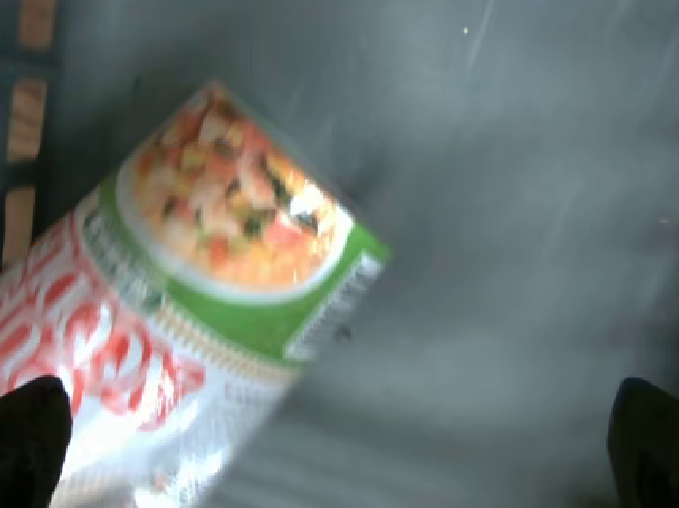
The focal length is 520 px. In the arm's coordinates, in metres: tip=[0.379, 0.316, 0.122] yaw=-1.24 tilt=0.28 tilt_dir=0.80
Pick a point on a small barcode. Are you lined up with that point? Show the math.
Small barcode: pixel (331, 315)
Going straight down, the gripper lands at: (347, 325)
Offset right in the image ≈ -0.004 m
Offset up in the image ≈ 0.003 m
Image right, in the arm's axes = (cos(yaw), sin(yaw)) = (cos(-1.24), sin(-1.24)) = (0.325, -0.946)
Image up, in the arm's axes = (-sin(yaw), cos(yaw)) = (0.946, 0.325)
Move = offset right * image right + offset up * image up = -0.004 * (0.325, -0.946) + 0.003 * (0.946, 0.325) = (0.002, 0.005) m
New position = tip + move = (0.379, 0.316) + (0.002, 0.005) = (0.381, 0.321) m
Length of the move = sqrt(0.002^2 + 0.005^2) = 0.005 m
Lined up (within 0.02 m)? 0.005 < 0.02, so yes
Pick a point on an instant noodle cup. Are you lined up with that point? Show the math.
Instant noodle cup: pixel (173, 301)
Going straight down, the gripper lands at: (347, 325)
Offset right in the image ≈ -0.039 m
Offset up in the image ≈ 0.010 m
Image right, in the arm's axes = (cos(yaw), sin(yaw)) = (cos(-1.24), sin(-1.24)) = (0.325, -0.946)
Image up, in the arm's axes = (-sin(yaw), cos(yaw)) = (0.946, 0.325)
Move = offset right * image right + offset up * image up = -0.039 * (0.325, -0.946) + 0.010 * (0.946, 0.325) = (-0.003, 0.040) m
New position = tip + move = (0.379, 0.316) + (-0.003, 0.040) = (0.376, 0.356) m
Length of the move = sqrt((-0.003)^2 + 0.040^2) = 0.040 m
Lined up (within 0.02 m)? 0.040 >= 0.02, so no
